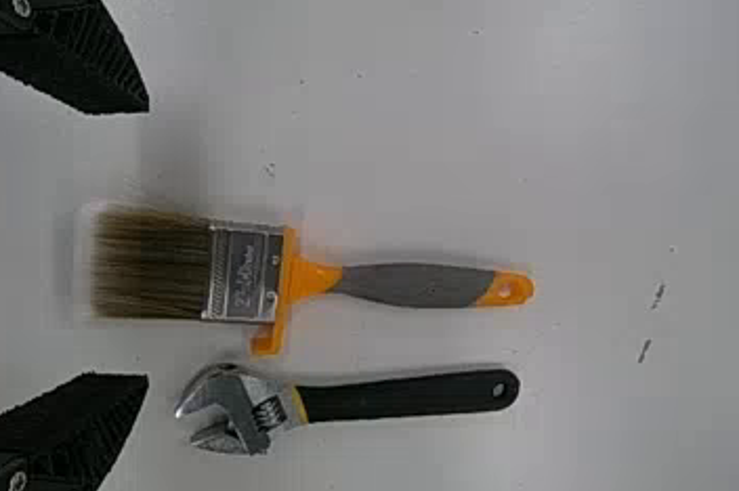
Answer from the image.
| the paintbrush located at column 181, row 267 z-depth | 0.209 m. |
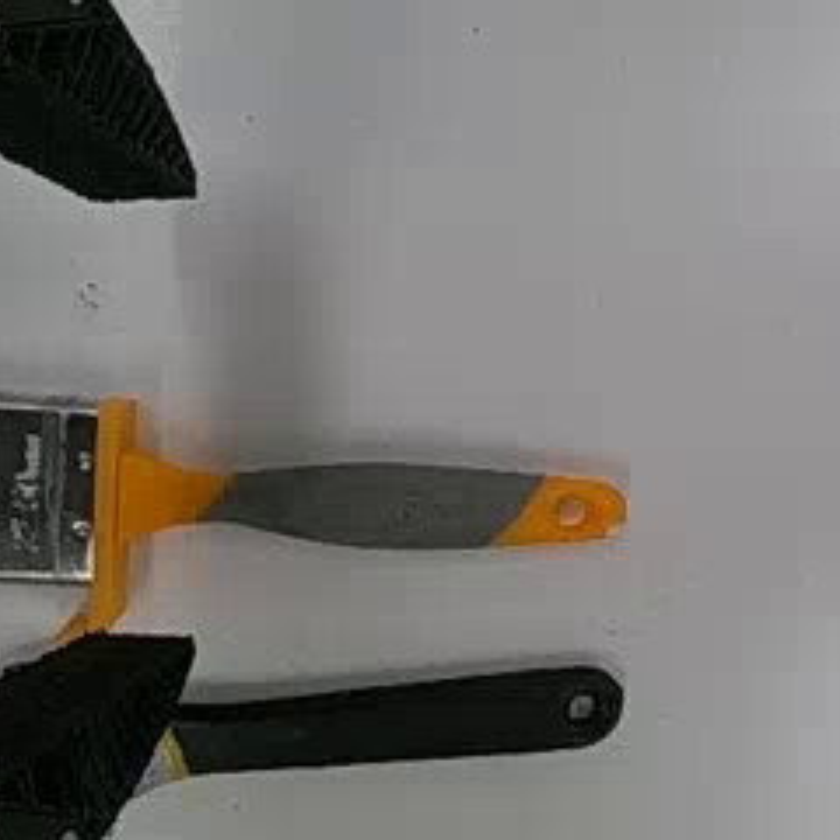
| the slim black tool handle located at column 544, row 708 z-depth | 0.225 m. |
